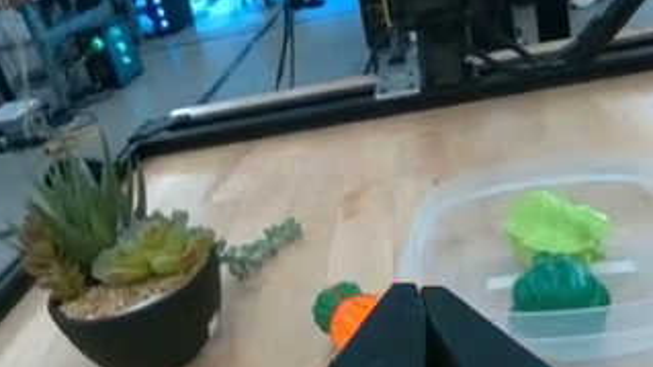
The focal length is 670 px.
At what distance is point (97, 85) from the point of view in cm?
479.2

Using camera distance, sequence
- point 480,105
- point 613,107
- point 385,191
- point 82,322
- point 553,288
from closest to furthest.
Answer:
point 553,288 → point 82,322 → point 385,191 → point 613,107 → point 480,105

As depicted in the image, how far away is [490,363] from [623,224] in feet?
1.275

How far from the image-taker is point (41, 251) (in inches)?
15.67

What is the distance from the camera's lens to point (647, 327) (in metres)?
0.289

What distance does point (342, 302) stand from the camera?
14.54 inches

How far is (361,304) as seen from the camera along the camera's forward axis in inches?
14.15

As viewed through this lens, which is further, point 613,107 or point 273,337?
point 613,107

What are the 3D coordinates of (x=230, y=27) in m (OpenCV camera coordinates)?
(-0.730, -1.195, 5.206)

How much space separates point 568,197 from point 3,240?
9.283 feet

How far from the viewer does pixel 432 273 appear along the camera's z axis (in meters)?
0.405

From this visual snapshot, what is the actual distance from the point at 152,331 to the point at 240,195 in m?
0.266

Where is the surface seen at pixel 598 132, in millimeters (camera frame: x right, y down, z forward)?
(242, -45, 575)

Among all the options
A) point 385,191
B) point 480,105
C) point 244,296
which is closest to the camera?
point 244,296

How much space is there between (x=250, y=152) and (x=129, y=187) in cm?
30.4

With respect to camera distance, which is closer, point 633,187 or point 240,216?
point 633,187

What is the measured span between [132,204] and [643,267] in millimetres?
319

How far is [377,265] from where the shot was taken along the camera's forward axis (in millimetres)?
460

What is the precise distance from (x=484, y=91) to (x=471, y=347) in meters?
0.670

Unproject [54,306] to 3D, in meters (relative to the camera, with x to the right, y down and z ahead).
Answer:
(-0.160, 0.073, 0.397)

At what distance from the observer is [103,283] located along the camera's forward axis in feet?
1.308

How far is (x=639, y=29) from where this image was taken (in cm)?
75.6

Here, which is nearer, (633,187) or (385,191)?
(633,187)
